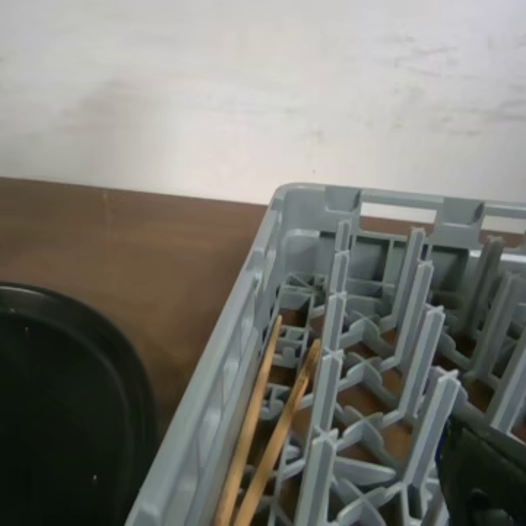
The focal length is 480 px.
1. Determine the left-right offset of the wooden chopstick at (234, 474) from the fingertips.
right 1.6 cm
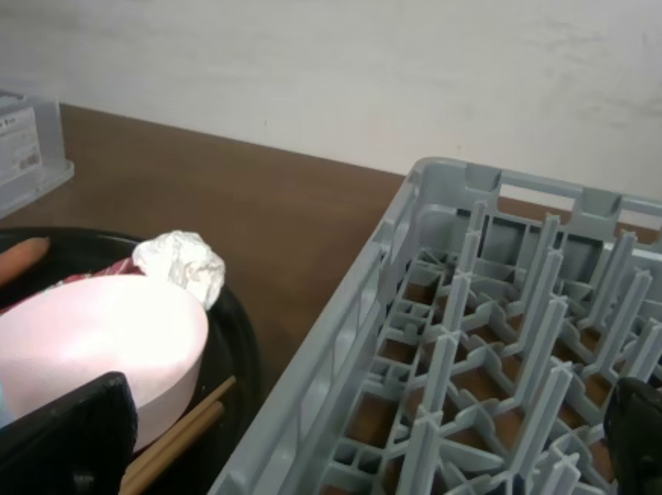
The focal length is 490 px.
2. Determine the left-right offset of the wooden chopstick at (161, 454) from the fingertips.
left 10.4 cm
